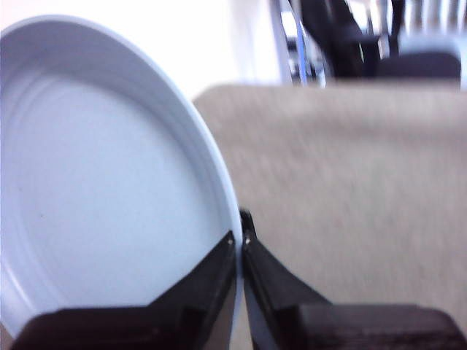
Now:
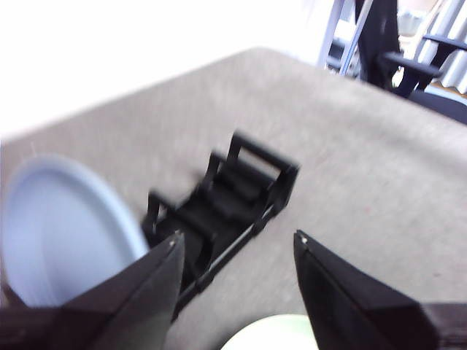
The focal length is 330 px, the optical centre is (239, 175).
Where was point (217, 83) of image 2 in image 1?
hidden
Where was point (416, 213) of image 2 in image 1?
[389, 207]
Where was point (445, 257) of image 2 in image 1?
[428, 247]
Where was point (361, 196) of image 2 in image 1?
[330, 210]
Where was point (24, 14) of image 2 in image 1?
out of view
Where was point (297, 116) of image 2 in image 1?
[255, 146]
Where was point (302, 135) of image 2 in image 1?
[263, 165]
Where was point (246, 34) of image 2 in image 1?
[192, 82]
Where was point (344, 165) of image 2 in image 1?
[308, 181]
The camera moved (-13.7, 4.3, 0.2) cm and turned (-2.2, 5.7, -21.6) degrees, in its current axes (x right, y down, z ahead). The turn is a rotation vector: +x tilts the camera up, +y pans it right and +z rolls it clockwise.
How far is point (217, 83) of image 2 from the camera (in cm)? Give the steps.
Same point in image 1: hidden, so can't triangulate
Depth by eye ≈ 79.5 cm
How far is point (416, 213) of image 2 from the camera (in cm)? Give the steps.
Same point in image 1: (389, 207)
Lens distortion: small
Without the rotation = (389, 207) rotated by (2.2, -5.7, 21.6) degrees = (332, 238)
Disparity in x = 332 - 416 = -84 px
Pixels from centre = 332 - 239 = 93 px
Depth = (focal length * move right - pixels from centre * move ahead) / disparity = (330 * (-13.7) - 93 * 0.2) / (-84) = (-4521 - 18.6) / (-84) = -4539.6 / (-84) = 54.0 cm
